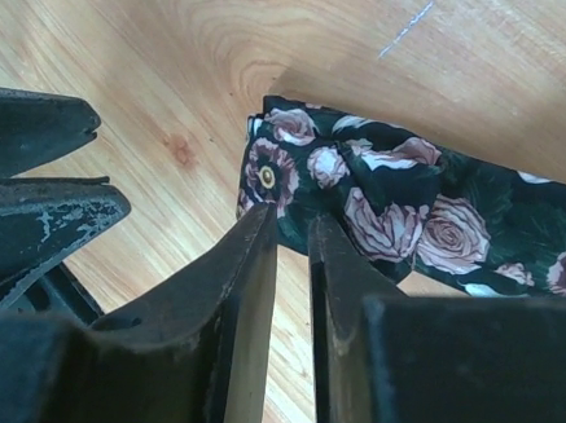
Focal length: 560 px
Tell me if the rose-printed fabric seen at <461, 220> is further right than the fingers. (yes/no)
Yes
